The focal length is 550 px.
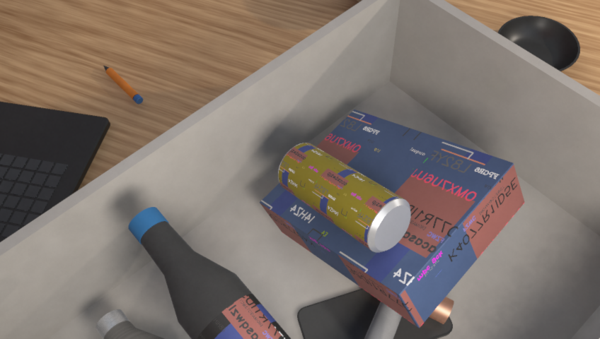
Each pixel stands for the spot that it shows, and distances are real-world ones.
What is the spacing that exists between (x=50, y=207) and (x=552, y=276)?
59.8cm

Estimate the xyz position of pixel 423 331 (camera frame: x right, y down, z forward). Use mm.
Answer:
(129, 170, 573)

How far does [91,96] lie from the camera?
78.9cm

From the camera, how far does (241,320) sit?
1.376 ft

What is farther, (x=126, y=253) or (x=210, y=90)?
(x=210, y=90)

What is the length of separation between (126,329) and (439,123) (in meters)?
0.459

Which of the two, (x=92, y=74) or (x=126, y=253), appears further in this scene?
(x=92, y=74)

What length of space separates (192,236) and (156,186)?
0.389ft

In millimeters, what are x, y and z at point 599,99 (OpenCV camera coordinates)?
(289, -67, 528)

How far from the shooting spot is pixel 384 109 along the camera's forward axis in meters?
0.747

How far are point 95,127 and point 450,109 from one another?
47.3 centimetres

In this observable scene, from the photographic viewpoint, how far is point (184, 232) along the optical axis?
652 mm

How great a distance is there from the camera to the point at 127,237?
57.9 cm

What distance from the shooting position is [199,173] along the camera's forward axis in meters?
0.596

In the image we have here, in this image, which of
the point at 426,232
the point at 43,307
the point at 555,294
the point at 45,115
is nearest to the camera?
the point at 426,232

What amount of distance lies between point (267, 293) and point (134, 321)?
5.90 inches

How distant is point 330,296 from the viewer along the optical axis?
0.607 metres

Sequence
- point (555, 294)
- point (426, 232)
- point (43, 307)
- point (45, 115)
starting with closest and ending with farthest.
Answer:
point (426, 232) < point (43, 307) < point (555, 294) < point (45, 115)

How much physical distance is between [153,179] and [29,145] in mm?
287

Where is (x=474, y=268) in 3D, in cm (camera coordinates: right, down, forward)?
(19.6, 11.2, 61.7)

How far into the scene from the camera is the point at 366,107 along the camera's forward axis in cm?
74.9

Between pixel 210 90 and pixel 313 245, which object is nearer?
pixel 313 245

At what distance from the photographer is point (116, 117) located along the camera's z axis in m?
0.766
